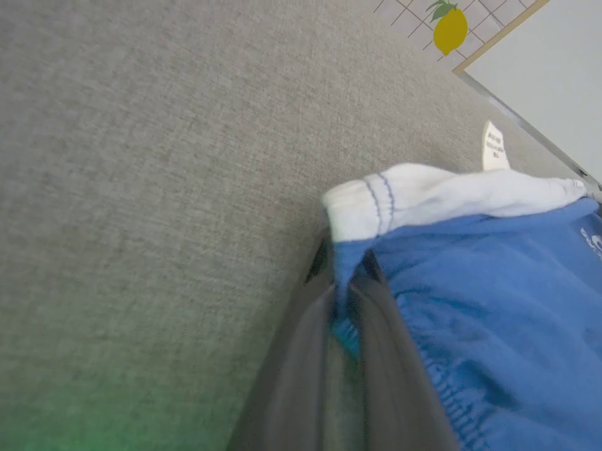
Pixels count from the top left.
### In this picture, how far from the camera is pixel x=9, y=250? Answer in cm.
Pixel x=9, y=250 sits about 6.8 centimeters away.

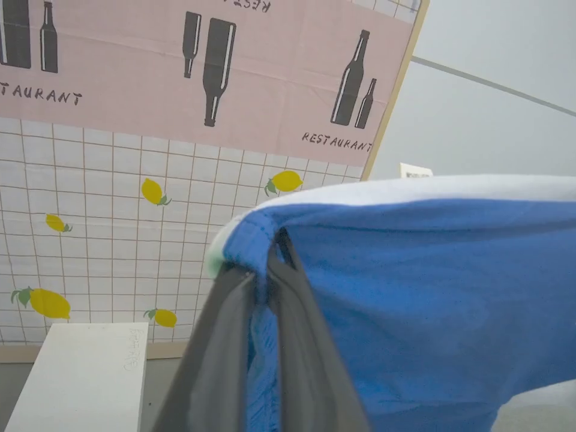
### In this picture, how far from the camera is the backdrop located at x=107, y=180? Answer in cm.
The backdrop located at x=107, y=180 sits about 50.9 centimeters away.

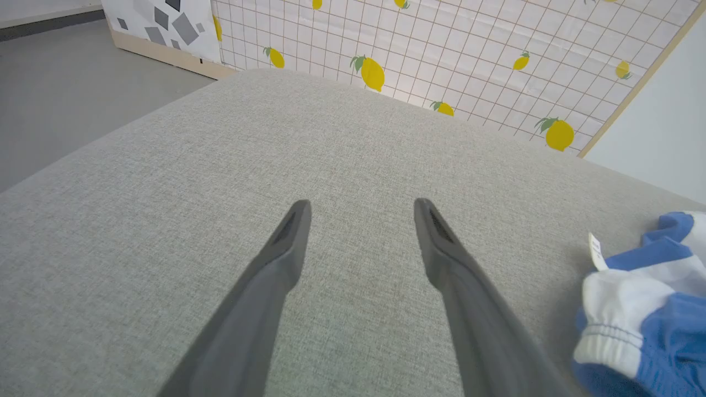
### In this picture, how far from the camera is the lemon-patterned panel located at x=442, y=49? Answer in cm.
The lemon-patterned panel located at x=442, y=49 sits about 72.9 centimeters away.

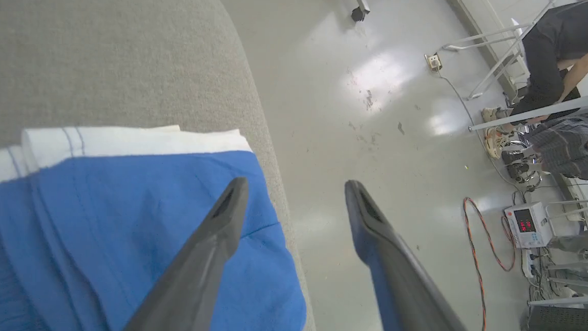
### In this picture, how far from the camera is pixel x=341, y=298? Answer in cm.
Pixel x=341, y=298 sits about 77.4 centimeters away.

